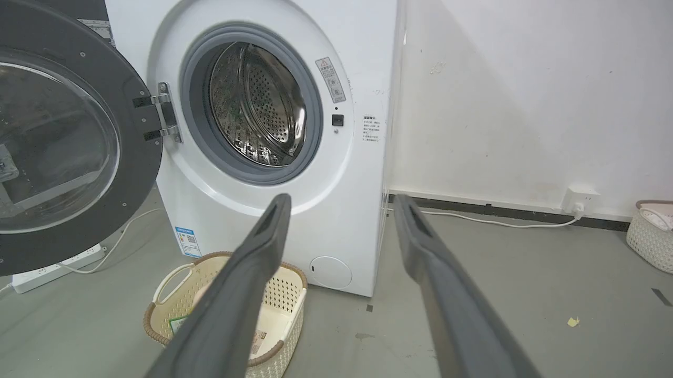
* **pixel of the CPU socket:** CPU socket not found
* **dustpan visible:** No
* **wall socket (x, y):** 578,198
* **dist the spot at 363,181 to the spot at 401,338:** 15.5 inches
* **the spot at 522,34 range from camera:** 29.9 inches
